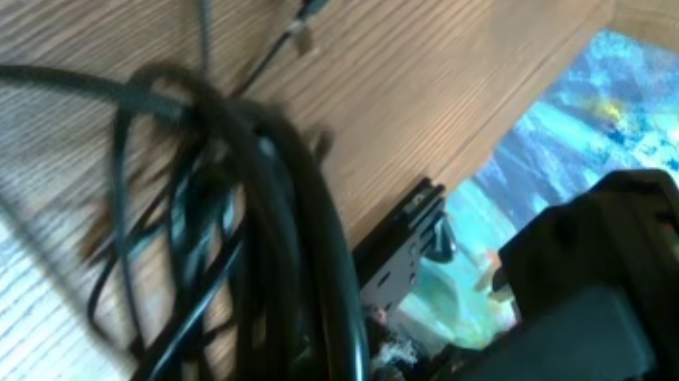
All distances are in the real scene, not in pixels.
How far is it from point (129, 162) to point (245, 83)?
0.07 meters

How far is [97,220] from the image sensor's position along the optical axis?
26.2 centimetres

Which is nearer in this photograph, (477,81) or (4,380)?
(4,380)

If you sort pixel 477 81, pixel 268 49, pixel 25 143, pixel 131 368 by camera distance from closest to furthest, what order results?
pixel 25 143 < pixel 268 49 < pixel 131 368 < pixel 477 81

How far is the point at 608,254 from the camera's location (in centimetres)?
12.3

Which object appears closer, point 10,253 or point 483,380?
point 483,380

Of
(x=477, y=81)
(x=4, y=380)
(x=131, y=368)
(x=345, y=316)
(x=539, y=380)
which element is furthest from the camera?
(x=477, y=81)

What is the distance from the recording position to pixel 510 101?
590 mm

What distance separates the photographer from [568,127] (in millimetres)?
942

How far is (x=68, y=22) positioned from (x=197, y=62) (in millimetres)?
62

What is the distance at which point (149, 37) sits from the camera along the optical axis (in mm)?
242

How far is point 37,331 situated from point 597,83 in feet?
2.63

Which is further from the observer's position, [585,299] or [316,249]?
[585,299]

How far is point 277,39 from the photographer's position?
0.30 meters

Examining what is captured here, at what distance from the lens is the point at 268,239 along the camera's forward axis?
92mm

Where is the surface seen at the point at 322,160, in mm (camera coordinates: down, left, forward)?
(-18, 10, 378)

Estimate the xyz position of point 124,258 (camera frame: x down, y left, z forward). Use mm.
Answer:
(30, 94, 278)

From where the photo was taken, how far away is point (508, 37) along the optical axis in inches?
20.44

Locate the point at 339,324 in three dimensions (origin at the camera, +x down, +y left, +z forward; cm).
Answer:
(1.8, 0.0, 8.6)

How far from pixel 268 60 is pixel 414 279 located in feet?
0.86

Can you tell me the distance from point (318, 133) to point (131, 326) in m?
0.14

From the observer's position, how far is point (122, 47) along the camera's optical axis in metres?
0.23

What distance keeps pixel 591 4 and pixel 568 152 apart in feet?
1.14
